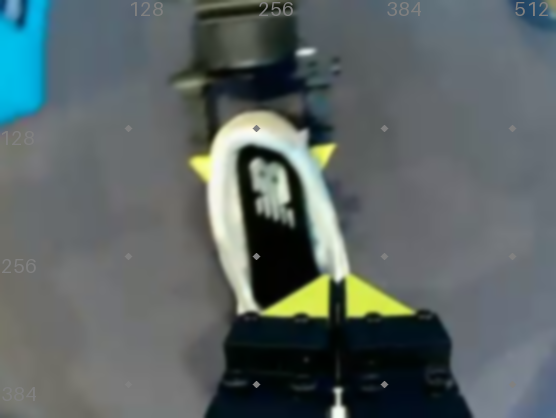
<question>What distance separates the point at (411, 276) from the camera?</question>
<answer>344 mm</answer>
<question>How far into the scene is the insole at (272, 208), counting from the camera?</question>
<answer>305 mm</answer>
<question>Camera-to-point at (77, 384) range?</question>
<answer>362 mm</answer>
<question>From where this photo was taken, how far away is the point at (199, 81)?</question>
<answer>265 mm</answer>
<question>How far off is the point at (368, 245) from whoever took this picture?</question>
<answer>343 mm</answer>
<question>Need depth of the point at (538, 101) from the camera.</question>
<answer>328 mm</answer>
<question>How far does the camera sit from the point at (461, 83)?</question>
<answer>331 mm</answer>
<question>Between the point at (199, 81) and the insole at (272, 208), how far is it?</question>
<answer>119 mm</answer>
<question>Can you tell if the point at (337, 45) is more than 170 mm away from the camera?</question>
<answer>yes</answer>
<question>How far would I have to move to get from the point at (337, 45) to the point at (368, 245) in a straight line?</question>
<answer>203 mm</answer>
